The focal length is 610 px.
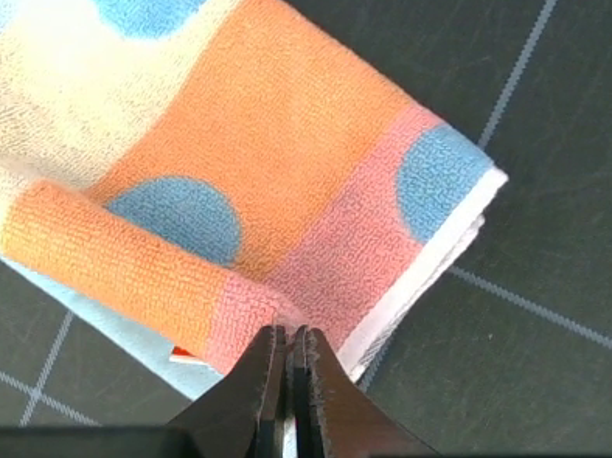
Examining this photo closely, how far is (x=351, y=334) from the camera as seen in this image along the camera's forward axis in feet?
0.580

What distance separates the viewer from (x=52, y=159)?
195 mm

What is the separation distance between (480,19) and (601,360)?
0.122 meters

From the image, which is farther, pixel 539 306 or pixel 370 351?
pixel 539 306

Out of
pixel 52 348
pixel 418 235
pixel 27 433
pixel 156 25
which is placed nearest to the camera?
pixel 27 433

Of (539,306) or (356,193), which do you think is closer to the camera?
(356,193)

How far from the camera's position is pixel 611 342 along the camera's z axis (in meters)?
0.202

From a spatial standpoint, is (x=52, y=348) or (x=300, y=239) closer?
(x=300, y=239)

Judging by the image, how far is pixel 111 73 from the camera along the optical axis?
0.202 m

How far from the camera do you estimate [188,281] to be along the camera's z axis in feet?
0.525

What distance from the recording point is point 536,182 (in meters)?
0.207

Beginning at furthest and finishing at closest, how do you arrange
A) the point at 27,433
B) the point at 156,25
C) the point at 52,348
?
the point at 52,348 > the point at 156,25 > the point at 27,433

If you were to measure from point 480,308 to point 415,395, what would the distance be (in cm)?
3.8

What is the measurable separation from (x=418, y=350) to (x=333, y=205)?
2.47 inches

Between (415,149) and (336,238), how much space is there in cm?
3.5

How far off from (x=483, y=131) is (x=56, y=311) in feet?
0.548

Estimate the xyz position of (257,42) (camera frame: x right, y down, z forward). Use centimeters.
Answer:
(-1.6, -5.9, 19.8)

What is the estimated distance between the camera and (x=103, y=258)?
168mm

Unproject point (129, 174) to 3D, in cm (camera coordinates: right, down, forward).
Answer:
(-5.6, -1.7, 19.5)

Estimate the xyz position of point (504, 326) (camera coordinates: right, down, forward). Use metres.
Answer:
(0.068, 0.034, 0.206)

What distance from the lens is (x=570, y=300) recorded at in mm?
204

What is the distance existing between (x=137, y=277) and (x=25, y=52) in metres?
0.094

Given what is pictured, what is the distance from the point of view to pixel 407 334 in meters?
0.210
